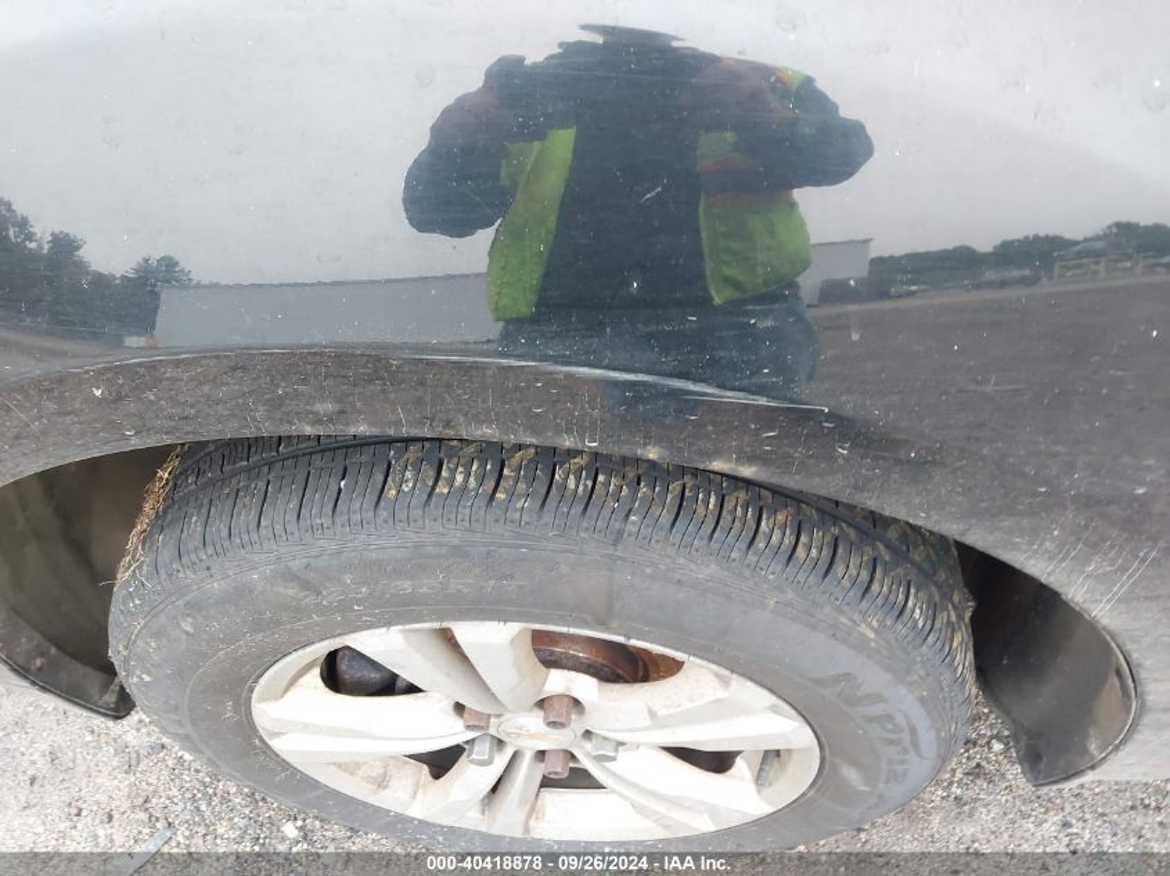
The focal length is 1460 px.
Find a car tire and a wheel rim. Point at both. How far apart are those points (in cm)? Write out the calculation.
Car tire: at (547, 568), depth ≈ 101.0 cm
Wheel rim: at (535, 734), depth ≈ 124.5 cm
Gap in the image plane ≈ 16.4 cm
Depth gap = 124.5 − 101.0 = 23.5 cm
Total distance = √(gap in the image plane² + depth gap²) = √(16.4² + 23.5²) = 28.7 cm
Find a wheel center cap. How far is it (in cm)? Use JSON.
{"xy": [533, 734], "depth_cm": 124.5}
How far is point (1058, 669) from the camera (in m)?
1.216
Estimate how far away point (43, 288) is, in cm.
90.1
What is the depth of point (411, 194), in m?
0.867
